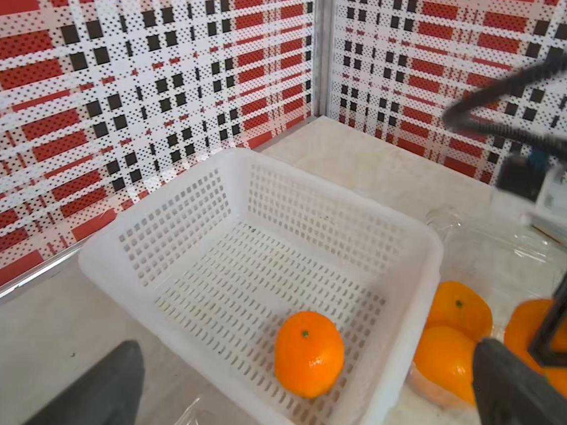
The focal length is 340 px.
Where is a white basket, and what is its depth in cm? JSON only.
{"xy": [249, 244], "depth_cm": 51.6}
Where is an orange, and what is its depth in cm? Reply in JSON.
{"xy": [309, 347], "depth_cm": 33.7}
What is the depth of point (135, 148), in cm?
57.3
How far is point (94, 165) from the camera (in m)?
0.53
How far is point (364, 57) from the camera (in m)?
0.77
